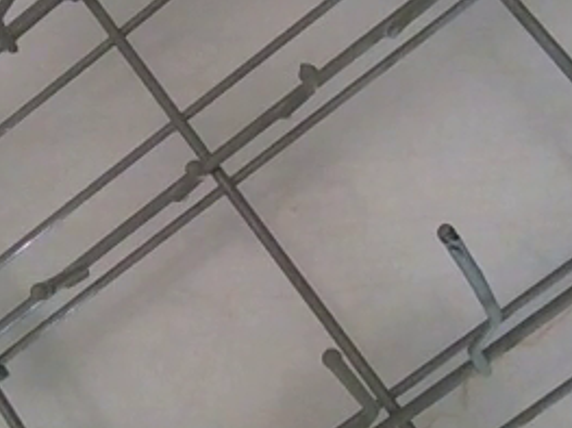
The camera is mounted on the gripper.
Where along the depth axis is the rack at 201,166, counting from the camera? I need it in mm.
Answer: 290 mm
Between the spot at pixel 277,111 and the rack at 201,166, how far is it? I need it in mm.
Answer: 34 mm
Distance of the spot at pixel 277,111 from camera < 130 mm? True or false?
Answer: false
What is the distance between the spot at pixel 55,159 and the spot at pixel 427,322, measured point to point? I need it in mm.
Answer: 153 mm
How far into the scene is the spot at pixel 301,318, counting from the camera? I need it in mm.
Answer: 310 mm
